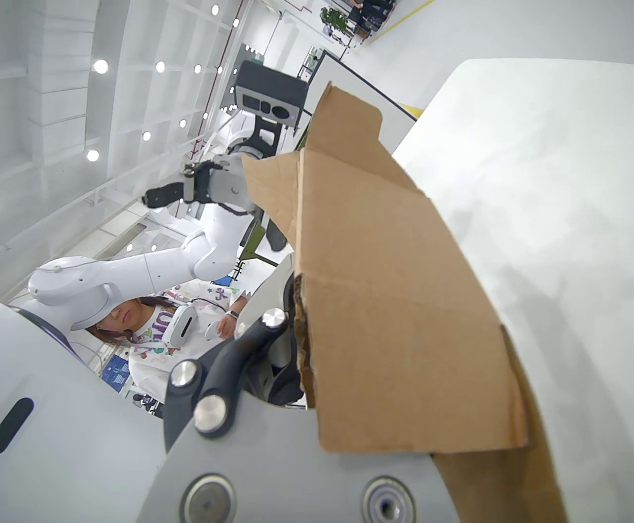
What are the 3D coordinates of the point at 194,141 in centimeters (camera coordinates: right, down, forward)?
(-315.4, -303.9, 646.1)

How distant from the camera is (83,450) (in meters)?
0.300

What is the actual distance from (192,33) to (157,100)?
62.04 inches

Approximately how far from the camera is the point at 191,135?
6.388 m

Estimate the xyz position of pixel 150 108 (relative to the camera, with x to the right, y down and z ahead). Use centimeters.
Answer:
(-332.4, -302.3, 481.7)

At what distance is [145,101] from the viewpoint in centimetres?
462.1

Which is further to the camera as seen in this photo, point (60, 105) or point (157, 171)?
point (157, 171)

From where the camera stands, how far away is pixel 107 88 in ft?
12.546

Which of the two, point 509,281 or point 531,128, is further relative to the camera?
point 531,128

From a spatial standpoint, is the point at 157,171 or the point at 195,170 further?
the point at 157,171

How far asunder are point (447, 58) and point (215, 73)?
6.469 meters

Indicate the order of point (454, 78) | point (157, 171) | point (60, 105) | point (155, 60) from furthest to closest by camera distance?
point (157, 171) → point (155, 60) → point (60, 105) → point (454, 78)

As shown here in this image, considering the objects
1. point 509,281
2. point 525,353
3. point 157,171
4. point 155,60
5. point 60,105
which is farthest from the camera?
point 157,171

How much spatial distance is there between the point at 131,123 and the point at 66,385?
19.711 ft

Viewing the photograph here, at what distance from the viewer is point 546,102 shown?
0.223 metres

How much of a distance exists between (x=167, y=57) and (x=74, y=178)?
2977mm

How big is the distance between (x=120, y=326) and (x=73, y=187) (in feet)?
16.969

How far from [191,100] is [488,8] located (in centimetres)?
641.6

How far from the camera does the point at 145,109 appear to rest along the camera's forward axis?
4723 millimetres

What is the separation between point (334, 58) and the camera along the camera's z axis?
4.240ft

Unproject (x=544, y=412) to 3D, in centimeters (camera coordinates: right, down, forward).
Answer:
(16.2, 11.1, 14.2)

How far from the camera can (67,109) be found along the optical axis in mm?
3494

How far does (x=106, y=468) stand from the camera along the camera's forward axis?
1.027ft
